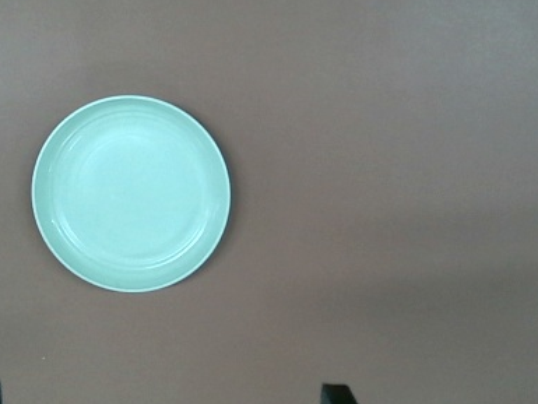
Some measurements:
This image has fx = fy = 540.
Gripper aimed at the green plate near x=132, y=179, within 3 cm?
no
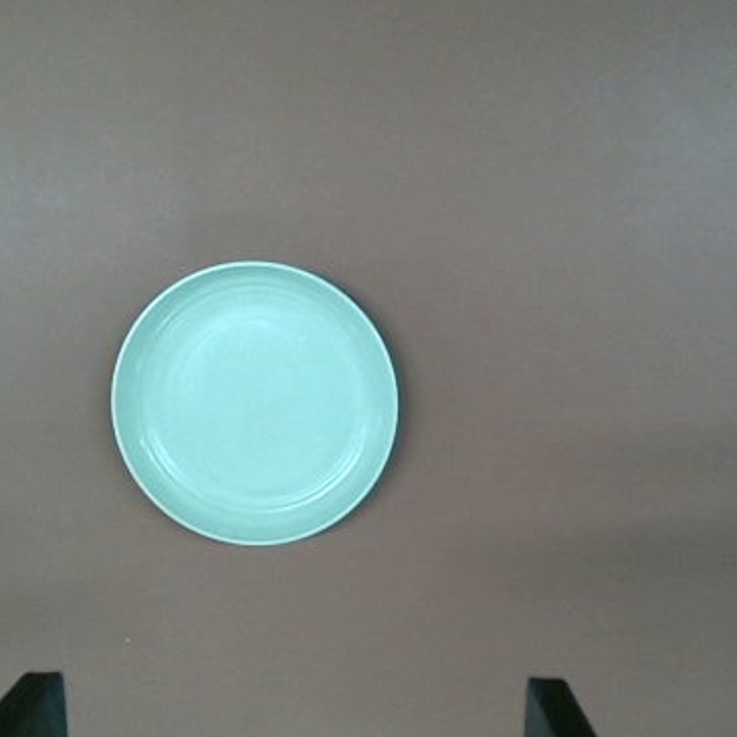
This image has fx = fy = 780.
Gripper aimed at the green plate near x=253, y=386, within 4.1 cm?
no
